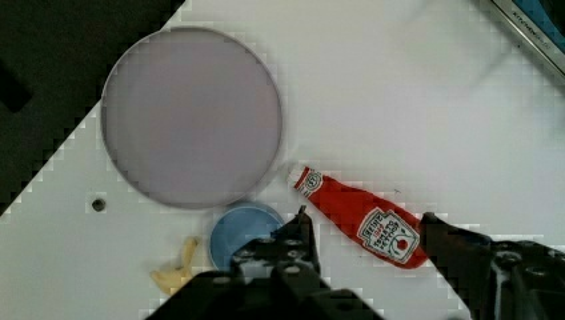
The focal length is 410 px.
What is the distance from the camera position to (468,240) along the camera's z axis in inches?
5.81

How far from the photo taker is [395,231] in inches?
21.31

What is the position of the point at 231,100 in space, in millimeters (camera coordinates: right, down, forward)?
(-75, -72, 536)

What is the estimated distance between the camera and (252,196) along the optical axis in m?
0.560

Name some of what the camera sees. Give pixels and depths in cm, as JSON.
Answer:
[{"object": "Ketchup", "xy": [363, 219], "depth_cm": 54.7}]

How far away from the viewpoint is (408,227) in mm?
540

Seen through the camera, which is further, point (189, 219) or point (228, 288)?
point (189, 219)

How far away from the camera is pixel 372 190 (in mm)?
568

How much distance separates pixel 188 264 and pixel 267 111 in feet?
0.760

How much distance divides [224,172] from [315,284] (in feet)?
1.449

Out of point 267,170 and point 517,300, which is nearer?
point 517,300

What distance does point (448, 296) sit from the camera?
22.80 inches

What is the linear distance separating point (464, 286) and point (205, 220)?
44.8 cm

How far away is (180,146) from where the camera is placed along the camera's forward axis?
0.530m

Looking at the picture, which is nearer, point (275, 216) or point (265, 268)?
point (265, 268)

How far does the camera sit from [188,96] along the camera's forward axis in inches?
20.91

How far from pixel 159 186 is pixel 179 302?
17.86 inches

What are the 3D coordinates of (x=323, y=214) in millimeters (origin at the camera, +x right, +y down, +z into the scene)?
(48, 81, 569)
